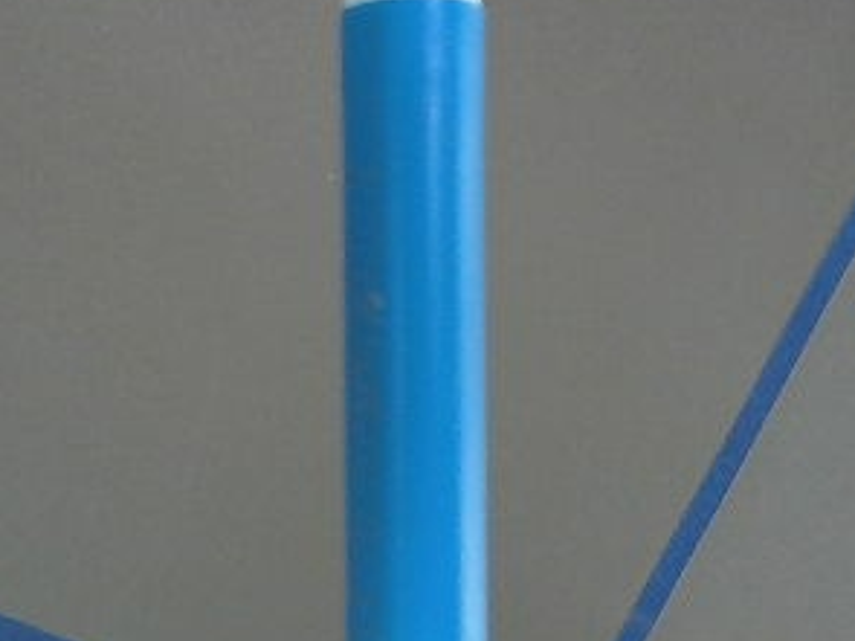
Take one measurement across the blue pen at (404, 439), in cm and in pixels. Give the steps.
True span ≈ 1.4 cm
Opposite edges: (345, 440), (482, 439)
Span in the image = sqrt((482 - 345)^2 + (440 - 439)^2) = 137 px
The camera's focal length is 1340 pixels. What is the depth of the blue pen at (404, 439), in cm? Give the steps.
Distance = focal length * true span / span in the image = 1340 * 1.4 / 137 = 13.7 cm
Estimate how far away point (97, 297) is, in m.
0.367
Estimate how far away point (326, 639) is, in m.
0.403
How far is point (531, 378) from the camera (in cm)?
40.7
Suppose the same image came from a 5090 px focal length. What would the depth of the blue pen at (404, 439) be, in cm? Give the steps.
Distance = focal length * true span / span in the image = 5090 * 1.4 / 137 = 52.0 cm
